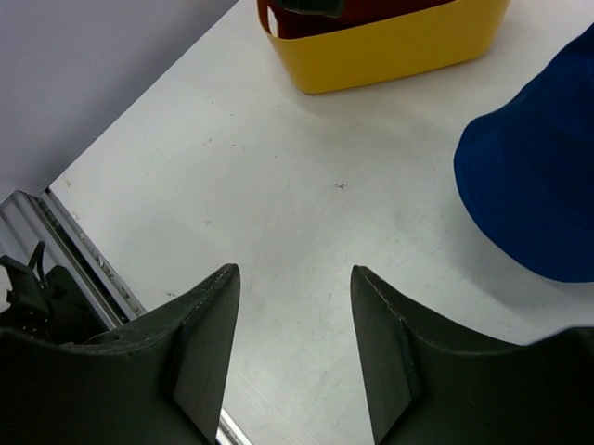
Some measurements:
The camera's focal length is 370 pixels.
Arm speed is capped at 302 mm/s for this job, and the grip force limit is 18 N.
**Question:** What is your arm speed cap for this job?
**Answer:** 302 mm/s

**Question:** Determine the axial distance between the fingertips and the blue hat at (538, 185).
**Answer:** 11 centimetres

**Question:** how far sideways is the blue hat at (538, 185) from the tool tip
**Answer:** 18 centimetres to the right

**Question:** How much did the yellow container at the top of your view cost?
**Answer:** Can't tell from the photo

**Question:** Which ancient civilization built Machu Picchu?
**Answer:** The Inca

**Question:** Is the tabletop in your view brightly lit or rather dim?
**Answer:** Rather dim

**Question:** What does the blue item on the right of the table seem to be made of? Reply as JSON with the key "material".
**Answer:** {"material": "fabric"}

